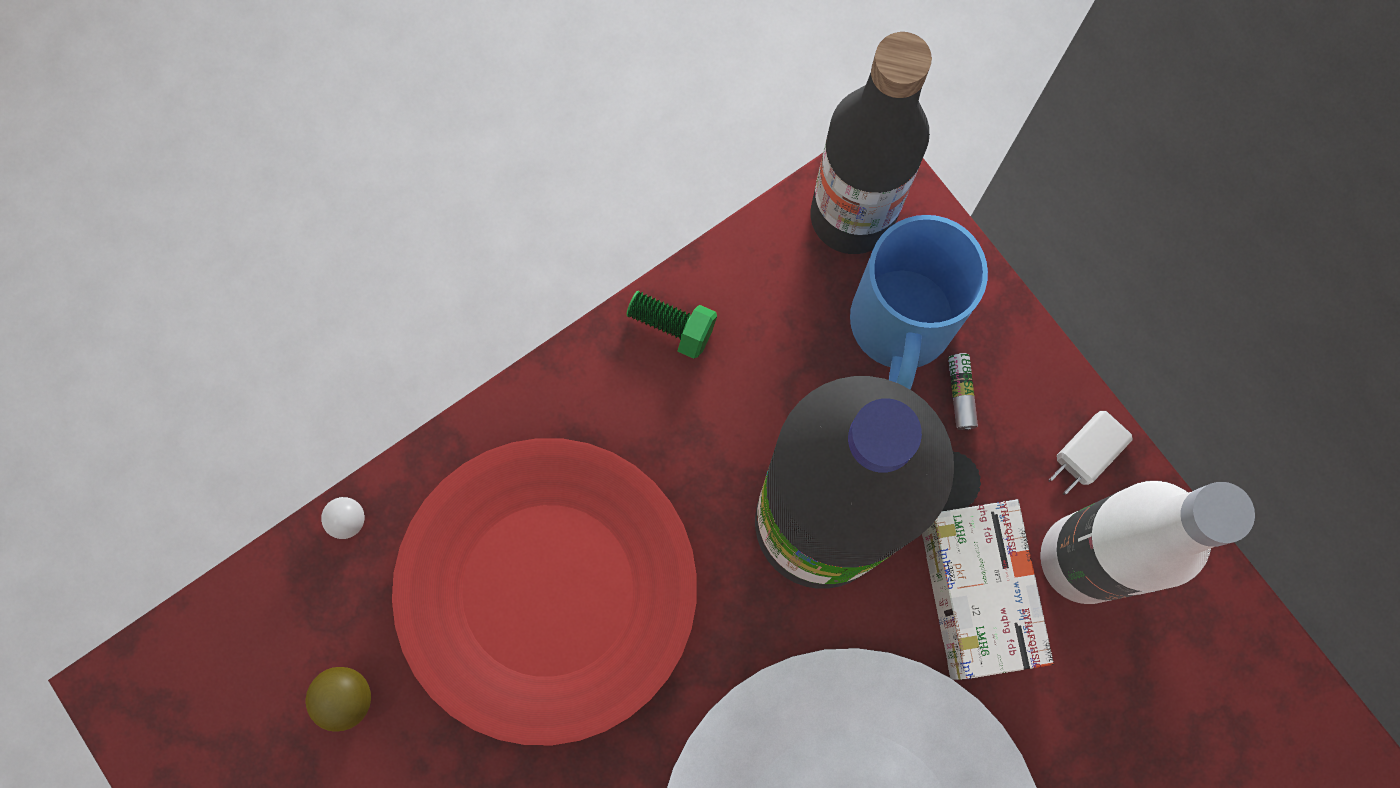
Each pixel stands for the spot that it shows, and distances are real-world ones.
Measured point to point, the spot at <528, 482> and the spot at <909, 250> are 29 centimetres apart.
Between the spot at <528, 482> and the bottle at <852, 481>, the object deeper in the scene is the spot at <528, 482>.
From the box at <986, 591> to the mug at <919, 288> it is 22 centimetres.
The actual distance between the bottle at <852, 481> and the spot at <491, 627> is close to 35 centimetres.
